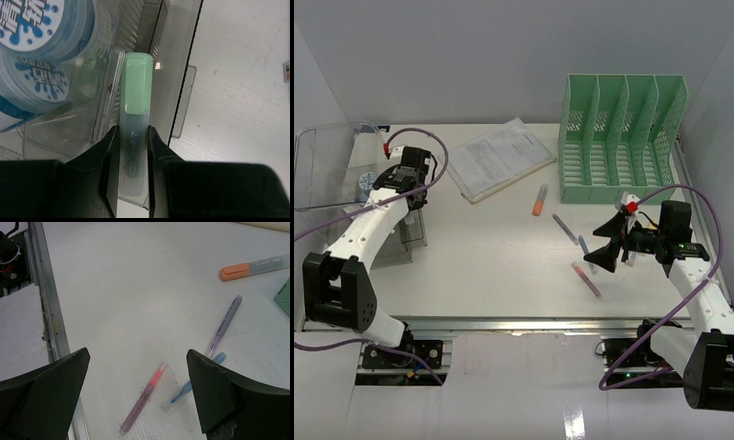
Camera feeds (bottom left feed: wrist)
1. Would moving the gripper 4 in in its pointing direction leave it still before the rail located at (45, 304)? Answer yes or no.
Yes
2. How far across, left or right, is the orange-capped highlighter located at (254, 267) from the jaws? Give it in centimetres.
Right: 19 cm
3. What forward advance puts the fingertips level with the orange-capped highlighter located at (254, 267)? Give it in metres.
0.20 m
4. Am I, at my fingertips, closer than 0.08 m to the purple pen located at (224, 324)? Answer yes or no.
No
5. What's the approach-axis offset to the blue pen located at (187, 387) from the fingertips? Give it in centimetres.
2 cm
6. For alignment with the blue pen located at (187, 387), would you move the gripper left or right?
Right
